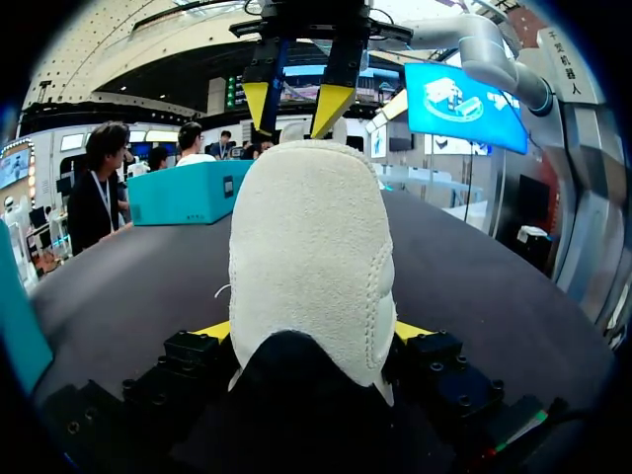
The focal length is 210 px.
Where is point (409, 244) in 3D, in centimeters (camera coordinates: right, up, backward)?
(15.8, -0.4, -32.2)

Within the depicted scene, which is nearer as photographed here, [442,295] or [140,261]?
[442,295]

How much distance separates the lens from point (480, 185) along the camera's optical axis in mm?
2373

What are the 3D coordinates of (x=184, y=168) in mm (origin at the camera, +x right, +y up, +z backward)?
(-285, 161, -374)

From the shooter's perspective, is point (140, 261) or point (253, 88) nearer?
point (253, 88)

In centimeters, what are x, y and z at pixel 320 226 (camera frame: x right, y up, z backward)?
(0.2, 0.5, -6.7)

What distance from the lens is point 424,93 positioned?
3.761ft

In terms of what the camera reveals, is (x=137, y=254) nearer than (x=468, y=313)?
No

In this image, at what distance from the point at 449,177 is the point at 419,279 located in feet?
7.916

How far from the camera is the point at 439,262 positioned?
0.853 feet

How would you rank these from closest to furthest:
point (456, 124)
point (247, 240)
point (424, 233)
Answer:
point (247, 240)
point (424, 233)
point (456, 124)

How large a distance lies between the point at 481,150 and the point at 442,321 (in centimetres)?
356.4

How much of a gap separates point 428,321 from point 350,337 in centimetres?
13.4

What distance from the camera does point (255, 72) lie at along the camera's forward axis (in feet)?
0.376

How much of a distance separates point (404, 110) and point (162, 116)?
7.861m

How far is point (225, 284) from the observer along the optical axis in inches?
8.27

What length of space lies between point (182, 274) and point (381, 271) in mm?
247

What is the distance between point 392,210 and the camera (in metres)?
0.550

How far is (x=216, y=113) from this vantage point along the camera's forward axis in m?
5.977

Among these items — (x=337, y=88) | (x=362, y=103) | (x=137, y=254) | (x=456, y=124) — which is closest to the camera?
(x=337, y=88)

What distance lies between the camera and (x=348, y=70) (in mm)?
106

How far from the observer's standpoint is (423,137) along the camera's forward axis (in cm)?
403.9
